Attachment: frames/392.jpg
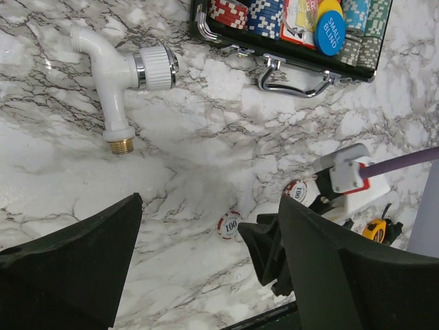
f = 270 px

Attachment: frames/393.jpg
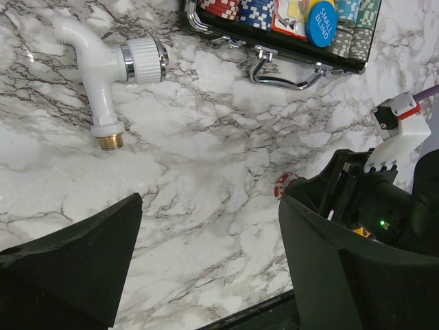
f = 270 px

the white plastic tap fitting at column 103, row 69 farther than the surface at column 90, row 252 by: 12.6 centimeters
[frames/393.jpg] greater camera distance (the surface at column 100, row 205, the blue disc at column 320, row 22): the blue disc at column 320, row 22
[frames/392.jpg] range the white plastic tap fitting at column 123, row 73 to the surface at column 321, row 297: 21.9 centimeters
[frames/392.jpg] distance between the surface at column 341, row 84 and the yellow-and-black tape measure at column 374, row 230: 33.0 centimeters
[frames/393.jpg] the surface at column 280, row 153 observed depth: 39.6 centimeters
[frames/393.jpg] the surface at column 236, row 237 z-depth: 39.1 centimeters
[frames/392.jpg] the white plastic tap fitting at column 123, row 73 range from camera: 22.7 centimeters
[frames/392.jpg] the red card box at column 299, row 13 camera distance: 30.2 centimeters
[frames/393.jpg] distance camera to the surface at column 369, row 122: 51.4 centimeters
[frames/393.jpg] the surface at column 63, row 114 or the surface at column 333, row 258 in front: the surface at column 333, row 258
